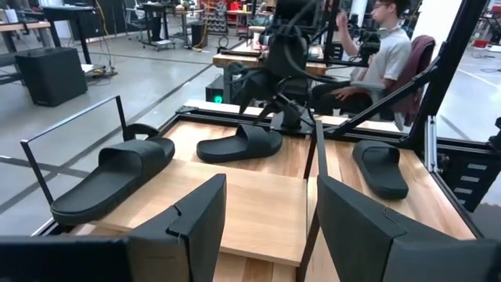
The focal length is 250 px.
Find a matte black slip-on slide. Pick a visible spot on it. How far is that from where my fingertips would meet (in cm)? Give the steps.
Where the fingertips would meet: pixel (275, 187), depth ~ 11.0 cm
Matte black slip-on slide: pixel (254, 143), depth ~ 66.7 cm
Ahead = object depth - fingertip depth = 66.7 - 11.0 = 55.7 cm
Right of the fingertips ~ -0.3 cm
Down from the fingertips ~ -1.7 cm
Total distance = sqrt(ahead**2 + right**2 + down**2) = sqrt(55.7**2 + (-0.3)**2 + (-1.7)**2) = 55.7 cm
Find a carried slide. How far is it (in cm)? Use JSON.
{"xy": [133, 160], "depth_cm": 47.2}
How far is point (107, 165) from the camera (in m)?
0.48
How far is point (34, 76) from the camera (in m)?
2.86
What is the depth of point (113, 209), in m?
0.43
